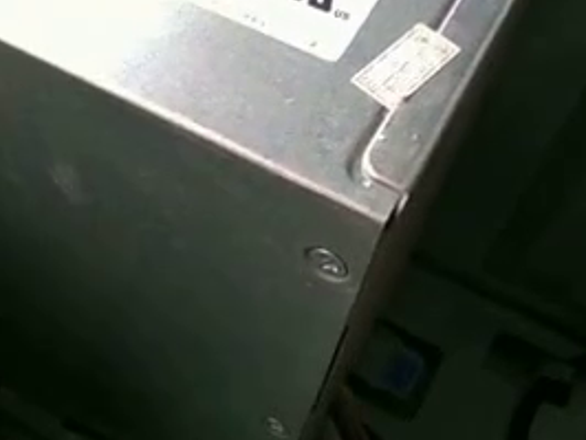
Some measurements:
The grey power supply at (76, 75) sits 107 millimetres from the camera.
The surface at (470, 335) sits 264 millimetres from the camera.
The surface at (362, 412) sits 246 millimetres from the camera.
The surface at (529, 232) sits 240 millimetres from the camera.
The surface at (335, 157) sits 104 millimetres from the camera.
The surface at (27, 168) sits 132 millimetres from the camera.
